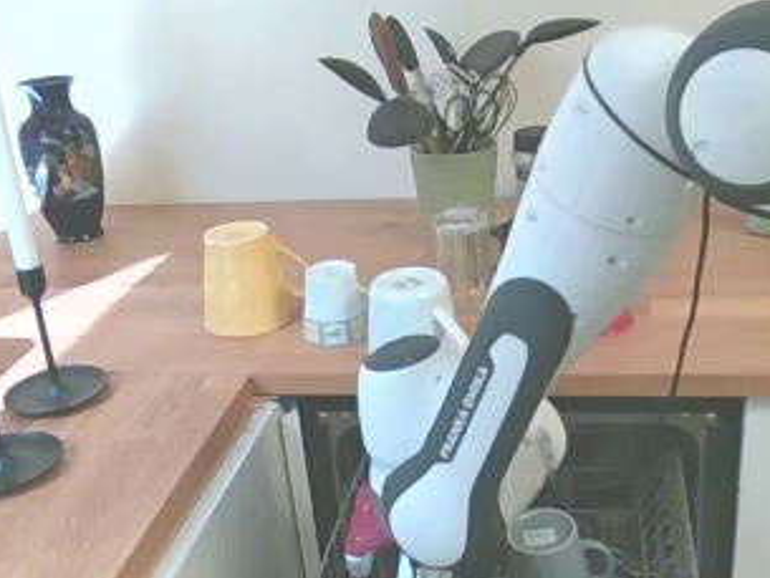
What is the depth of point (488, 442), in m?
0.702
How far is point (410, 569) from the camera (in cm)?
83.7
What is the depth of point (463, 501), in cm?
72.2
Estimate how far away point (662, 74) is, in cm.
60.1
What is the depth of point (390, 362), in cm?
82.8
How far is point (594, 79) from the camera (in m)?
0.629
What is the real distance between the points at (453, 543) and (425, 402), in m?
0.134
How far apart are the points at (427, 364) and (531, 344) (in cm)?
17.0
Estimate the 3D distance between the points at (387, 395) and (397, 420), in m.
0.024
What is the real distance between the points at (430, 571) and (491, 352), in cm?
26.5
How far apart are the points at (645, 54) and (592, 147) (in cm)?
6.4
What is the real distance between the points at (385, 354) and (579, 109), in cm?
29.5
